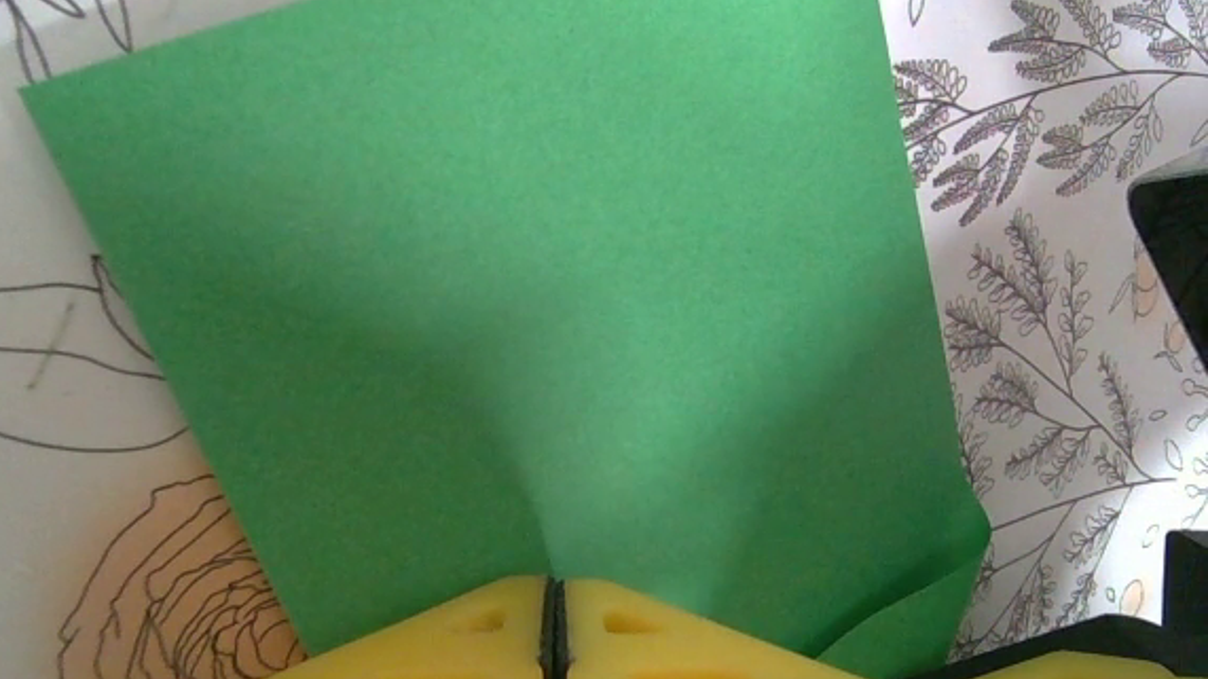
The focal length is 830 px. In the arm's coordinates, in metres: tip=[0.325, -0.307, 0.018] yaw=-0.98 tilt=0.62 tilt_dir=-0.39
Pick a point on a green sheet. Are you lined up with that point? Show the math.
Green sheet: at (515, 250)
Going straight down, the gripper lands at: (547, 611)
Error right in the picture ≈ -0.005 m
Error up in the picture ≈ 0.042 m
Picture right, in the arm's axes = (cos(yaw), sin(yaw)) = (cos(-0.98), sin(-0.98)) = (0.557, -0.830)
Picture up, in the arm's axes = (-sin(yaw), cos(yaw)) = (0.830, 0.557)
Move = error right · picture right + error up · picture up = -0.005 · (0.557, -0.830) + 0.042 · (0.830, 0.557) = (0.032, 0.028) m
Goal = tip + move = (0.325, -0.307) + (0.032, 0.028) = (0.357, -0.279) m
Length of the move = √(0.032² + 0.028²) = 0.043 m
Lined up (within 0.02 m)? 0.043 ≥ 0.02, so no
